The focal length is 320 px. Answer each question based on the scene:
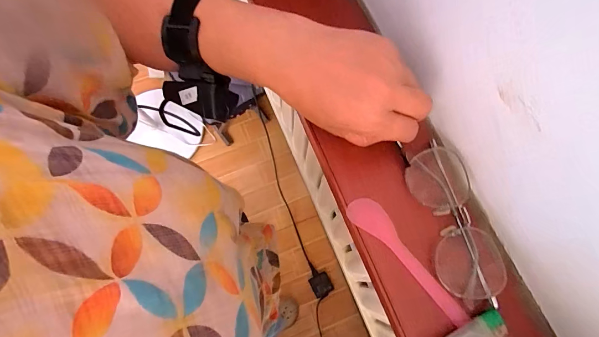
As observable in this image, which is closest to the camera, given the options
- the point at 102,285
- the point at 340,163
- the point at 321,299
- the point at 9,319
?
the point at 9,319

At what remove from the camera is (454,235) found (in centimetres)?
26.5

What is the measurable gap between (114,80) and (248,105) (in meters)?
0.979

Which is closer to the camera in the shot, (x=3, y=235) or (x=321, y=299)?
(x=3, y=235)

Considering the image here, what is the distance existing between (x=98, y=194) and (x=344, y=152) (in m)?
0.194

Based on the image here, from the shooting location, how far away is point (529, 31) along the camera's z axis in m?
0.658

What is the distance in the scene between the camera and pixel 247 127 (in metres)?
1.527

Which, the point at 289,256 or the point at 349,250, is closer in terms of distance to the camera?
the point at 349,250

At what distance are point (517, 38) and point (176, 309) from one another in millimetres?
800

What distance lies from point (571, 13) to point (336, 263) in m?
1.045

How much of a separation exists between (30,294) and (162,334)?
0.076 metres

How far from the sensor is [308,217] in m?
1.389

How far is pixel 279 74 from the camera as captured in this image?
247 millimetres

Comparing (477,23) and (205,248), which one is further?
(477,23)

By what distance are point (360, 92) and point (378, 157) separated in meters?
0.084

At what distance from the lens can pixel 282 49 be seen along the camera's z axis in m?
0.238

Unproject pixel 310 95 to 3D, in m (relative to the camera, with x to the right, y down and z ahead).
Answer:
(0.008, -0.056, 0.245)

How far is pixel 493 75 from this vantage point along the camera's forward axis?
731 mm

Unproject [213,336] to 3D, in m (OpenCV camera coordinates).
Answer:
(-0.060, 0.118, 0.225)

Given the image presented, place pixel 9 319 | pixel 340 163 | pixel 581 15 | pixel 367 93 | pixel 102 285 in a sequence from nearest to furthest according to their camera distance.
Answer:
pixel 9 319
pixel 102 285
pixel 367 93
pixel 340 163
pixel 581 15

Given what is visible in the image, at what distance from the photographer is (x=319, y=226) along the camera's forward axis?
1.386 metres

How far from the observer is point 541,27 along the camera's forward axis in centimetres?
64.3

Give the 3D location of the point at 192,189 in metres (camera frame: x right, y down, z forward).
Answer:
(-0.089, 0.017, 0.267)
